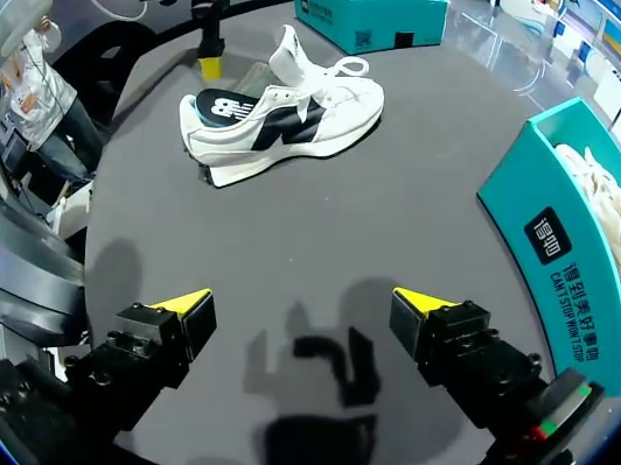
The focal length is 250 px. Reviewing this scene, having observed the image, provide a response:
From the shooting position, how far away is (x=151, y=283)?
276 mm

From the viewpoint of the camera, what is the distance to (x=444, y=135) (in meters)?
0.329

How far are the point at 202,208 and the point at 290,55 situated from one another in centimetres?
22.5

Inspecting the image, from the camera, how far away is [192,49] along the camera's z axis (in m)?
0.562

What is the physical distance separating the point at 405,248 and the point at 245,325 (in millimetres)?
197

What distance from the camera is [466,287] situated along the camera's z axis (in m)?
0.242

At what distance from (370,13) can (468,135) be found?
0.321 meters

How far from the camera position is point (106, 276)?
0.926ft

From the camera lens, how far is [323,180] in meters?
0.316

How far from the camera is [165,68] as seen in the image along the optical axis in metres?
0.530

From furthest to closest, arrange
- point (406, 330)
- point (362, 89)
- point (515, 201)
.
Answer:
point (362, 89), point (515, 201), point (406, 330)

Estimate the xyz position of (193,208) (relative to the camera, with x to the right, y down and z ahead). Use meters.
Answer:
(-0.163, -0.031, 0.317)

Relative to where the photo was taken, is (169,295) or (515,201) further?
(169,295)

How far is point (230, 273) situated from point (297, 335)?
104mm

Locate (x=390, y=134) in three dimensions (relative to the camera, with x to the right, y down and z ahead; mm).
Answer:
(121, -144, 337)

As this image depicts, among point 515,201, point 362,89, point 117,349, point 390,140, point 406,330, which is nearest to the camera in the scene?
point 117,349

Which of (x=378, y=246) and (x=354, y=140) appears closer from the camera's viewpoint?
(x=378, y=246)

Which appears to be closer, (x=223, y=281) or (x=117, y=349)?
(x=117, y=349)

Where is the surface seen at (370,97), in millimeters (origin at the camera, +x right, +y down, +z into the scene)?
(86, -186, 301)

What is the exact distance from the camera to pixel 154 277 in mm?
279

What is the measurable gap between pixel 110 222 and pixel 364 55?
2.007ft

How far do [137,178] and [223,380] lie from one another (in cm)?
35.4

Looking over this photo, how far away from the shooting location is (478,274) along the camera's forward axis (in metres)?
0.245
